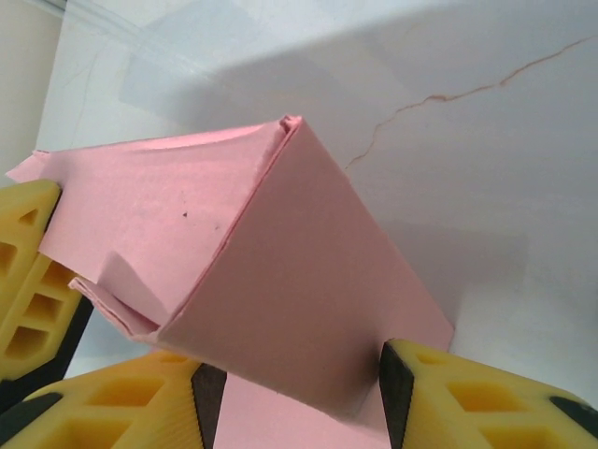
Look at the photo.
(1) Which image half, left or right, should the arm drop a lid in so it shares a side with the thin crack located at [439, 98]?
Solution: right
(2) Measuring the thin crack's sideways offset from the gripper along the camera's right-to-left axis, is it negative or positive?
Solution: negative
